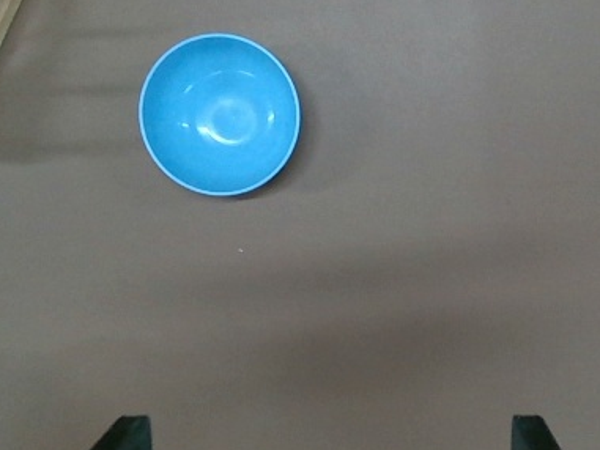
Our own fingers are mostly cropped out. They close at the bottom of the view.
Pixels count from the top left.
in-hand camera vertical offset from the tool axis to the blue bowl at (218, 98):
Up by 11.8 cm.
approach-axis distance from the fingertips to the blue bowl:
39.4 cm.
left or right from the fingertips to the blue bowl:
Left.
